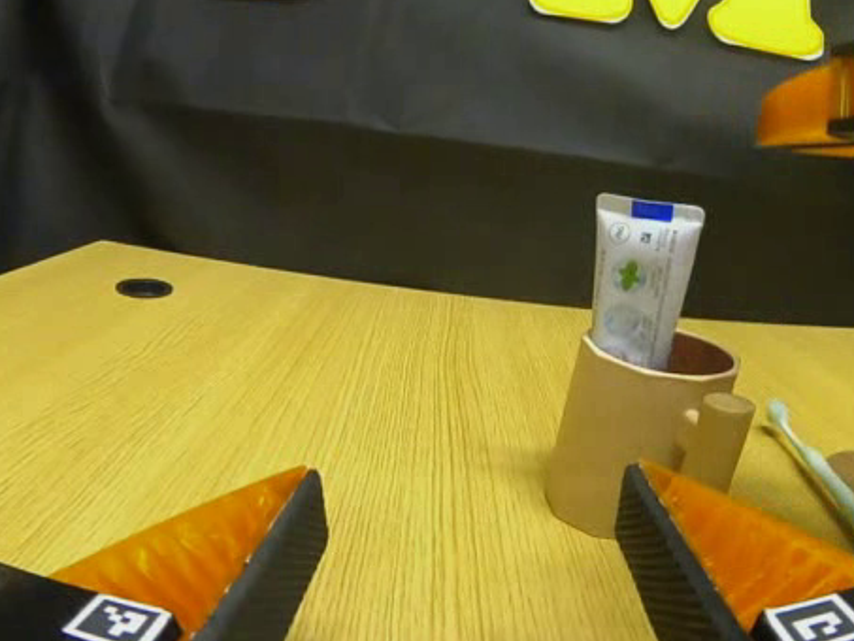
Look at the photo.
Prompt: I'm curious how wide the toothpaste is.
A) 79 millimetres
B) 38 millimetres
Response: B)

Prompt: How far apart, point to point, are the tan cylindrical cup located at (x=628, y=402) and the toothpaste located at (x=645, y=227)?
A) 124 millimetres
B) 82 millimetres
Response: B)

Prompt: The toothpaste — depth?
A) 237 millimetres
B) 863 millimetres
C) 124 millimetres
D) 452 millimetres
Response: A)

